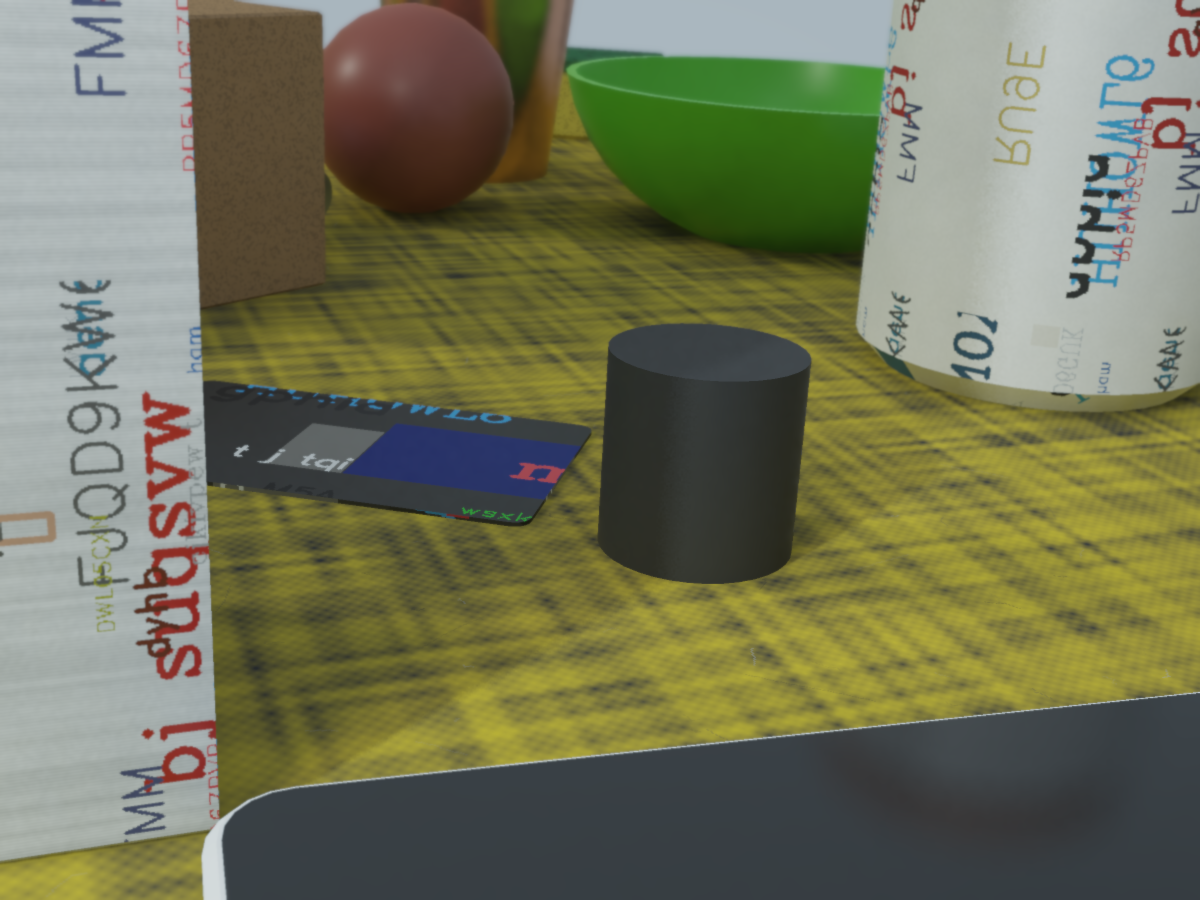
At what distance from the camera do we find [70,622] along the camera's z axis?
159mm

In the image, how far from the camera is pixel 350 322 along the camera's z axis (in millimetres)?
377

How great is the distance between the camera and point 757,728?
0.202 metres

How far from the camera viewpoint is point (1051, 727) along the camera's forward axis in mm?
190

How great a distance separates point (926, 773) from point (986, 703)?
37 millimetres

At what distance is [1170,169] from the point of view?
317 mm

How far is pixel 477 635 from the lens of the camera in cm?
22.3

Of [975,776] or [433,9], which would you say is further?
[433,9]

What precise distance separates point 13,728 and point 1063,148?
0.240 meters

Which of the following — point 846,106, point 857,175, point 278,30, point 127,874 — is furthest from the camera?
point 846,106

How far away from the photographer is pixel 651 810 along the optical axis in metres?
0.168

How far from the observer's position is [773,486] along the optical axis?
243mm

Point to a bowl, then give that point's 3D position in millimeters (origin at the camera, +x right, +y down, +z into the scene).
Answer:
[737, 148], at (39, -86, 434)

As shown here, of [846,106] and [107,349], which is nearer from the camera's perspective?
[107,349]

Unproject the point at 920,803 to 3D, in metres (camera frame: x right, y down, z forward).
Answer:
(0.036, 0.040, 0.172)

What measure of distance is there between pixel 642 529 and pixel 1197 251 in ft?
0.517

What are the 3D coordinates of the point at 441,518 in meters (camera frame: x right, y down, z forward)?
(-0.027, 0.012, 0.264)

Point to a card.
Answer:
(384,453)

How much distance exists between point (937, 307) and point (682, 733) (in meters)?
0.168
